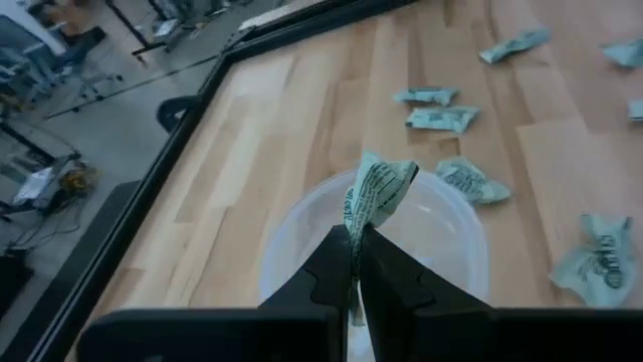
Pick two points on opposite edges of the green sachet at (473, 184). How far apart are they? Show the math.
True size ≈ 5.4 cm
Opposite edges: (440, 161), (496, 200)
Apparent size = √((496 - 440)² + (200 - 161)²) = 68 px
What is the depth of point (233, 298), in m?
0.27
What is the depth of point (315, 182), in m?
0.31
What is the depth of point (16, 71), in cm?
317.3
